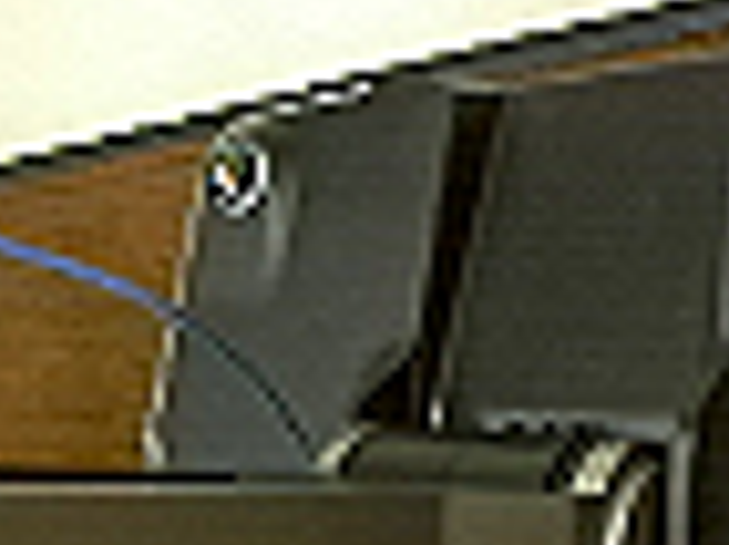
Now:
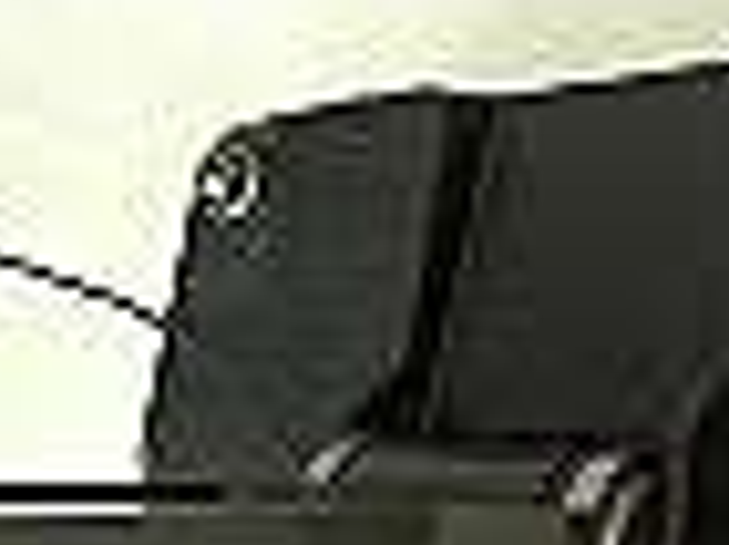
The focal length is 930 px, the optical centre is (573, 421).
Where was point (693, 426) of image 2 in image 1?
[695, 416]
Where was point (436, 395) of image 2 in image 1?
[445, 385]
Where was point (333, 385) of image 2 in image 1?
[344, 374]
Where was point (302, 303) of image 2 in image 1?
[313, 295]
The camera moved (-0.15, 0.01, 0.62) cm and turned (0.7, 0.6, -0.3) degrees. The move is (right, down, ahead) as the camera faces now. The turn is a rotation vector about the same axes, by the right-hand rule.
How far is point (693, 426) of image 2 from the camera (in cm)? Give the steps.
Match in image 1: (695, 416)
Lens distortion: small
Without the rotation = (695, 416) rotated by (-0.7, -0.6, 0.3) degrees = (685, 428)
Parallax in x = 685 - 693 = -8 px, too small to triangulate
Estimated depth ≈ 43.6 cm
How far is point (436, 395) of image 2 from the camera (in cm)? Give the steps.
Match in image 1: (445, 385)
Lens distortion: small
Without the rotation = (445, 385) rotated by (-0.7, -0.6, 0.3) degrees = (435, 396)
Parallax in x = 435 - 436 = -1 px, too small to triangulate
Estimated depth ≈ 58.5 cm
